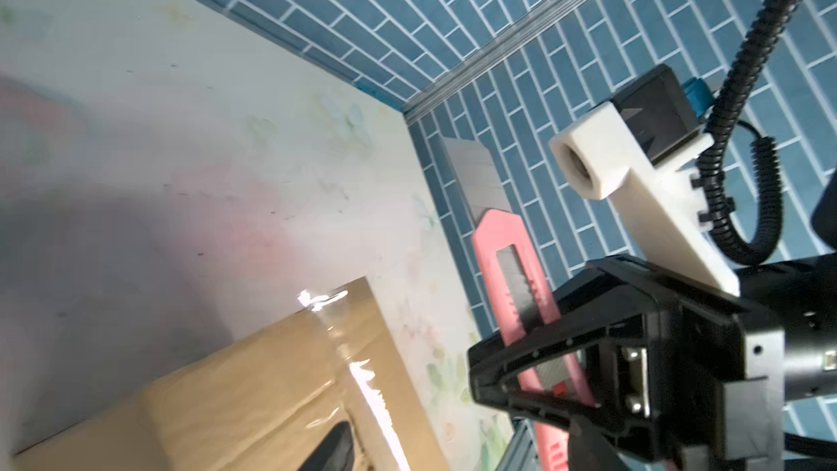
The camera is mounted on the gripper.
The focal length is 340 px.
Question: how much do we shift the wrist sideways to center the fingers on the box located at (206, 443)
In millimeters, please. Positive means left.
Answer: +92

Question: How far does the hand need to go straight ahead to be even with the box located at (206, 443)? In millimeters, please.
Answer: 20

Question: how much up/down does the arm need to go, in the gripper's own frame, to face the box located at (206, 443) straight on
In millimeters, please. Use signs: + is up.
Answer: -31

